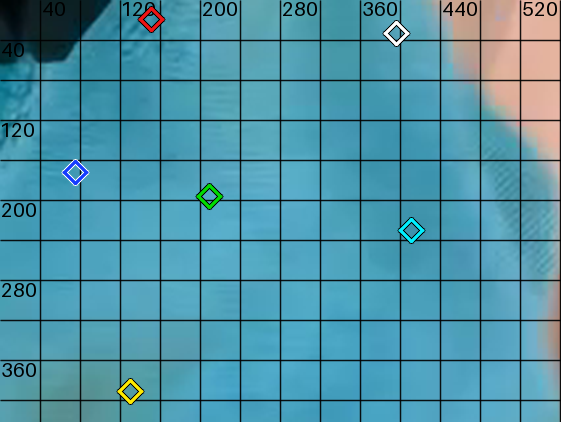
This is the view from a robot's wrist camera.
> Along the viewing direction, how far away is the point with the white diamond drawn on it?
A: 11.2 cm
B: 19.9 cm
B
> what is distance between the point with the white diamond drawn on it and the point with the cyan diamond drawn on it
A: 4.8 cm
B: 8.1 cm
A
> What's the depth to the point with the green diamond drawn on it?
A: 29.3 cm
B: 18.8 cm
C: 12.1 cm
B
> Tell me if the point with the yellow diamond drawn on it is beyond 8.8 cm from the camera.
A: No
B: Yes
B
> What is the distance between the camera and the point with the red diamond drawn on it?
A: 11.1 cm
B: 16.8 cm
B
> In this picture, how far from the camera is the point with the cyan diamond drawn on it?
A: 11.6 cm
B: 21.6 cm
B
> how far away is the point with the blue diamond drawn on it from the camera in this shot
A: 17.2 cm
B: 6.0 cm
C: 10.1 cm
A
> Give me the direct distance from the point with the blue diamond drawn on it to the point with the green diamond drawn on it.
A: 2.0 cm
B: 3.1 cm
B
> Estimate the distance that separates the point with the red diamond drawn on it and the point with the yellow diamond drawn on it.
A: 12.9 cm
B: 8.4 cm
B
